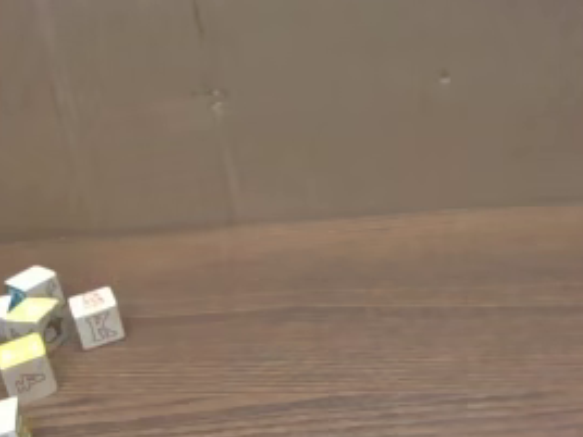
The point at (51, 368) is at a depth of 0.44 m.
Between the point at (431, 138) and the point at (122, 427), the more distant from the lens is the point at (431, 138).
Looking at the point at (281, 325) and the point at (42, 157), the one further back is the point at (42, 157).
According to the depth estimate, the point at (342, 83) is 0.60 m from the camera.
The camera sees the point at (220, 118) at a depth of 0.62 m.
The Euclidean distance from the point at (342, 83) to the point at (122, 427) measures 0.33 m.
